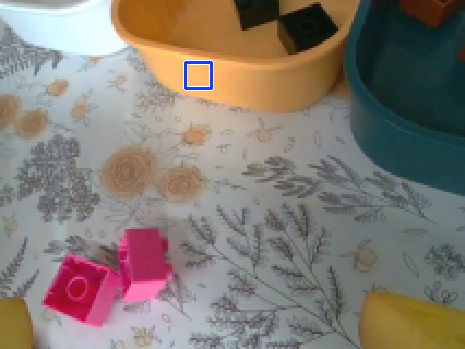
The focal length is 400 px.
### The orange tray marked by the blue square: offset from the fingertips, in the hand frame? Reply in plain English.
It needs 0.5 cm right, 1.8 cm up and 18.2 cm forward.

